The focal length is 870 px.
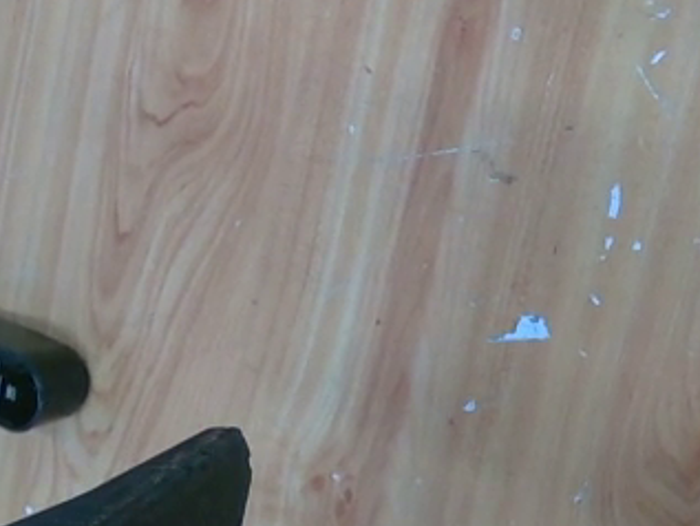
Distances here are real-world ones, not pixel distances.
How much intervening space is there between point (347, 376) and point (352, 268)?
1.29 inches

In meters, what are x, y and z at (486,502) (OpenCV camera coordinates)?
(0.039, 0.069, 0.241)

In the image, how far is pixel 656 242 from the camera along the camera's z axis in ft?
0.713

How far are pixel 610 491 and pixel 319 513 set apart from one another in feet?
0.310

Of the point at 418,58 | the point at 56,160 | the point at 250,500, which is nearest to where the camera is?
the point at 418,58

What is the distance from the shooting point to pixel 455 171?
0.248m

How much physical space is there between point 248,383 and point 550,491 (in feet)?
0.345

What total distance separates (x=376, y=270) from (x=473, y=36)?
7.2 cm

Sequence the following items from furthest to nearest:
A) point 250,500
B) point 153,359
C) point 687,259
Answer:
1. point 153,359
2. point 250,500
3. point 687,259

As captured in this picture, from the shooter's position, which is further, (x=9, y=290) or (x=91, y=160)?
(x=9, y=290)

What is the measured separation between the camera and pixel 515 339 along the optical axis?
9.34 inches

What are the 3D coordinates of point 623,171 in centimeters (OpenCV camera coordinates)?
(7.2, -2.4, 22.2)

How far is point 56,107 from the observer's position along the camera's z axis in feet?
1.073

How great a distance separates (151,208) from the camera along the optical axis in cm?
30.5

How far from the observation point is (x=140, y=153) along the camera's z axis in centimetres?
30.7

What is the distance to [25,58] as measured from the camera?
33.5 centimetres

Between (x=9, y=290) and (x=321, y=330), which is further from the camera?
(x=9, y=290)

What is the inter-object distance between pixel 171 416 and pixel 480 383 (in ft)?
0.373

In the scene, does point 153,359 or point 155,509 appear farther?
point 153,359

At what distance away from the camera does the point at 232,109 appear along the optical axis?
0.288 meters

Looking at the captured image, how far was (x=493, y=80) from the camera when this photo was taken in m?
0.242

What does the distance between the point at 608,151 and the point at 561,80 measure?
2.3 centimetres

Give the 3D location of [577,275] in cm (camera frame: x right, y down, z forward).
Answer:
(6.1, 0.3, 22.8)
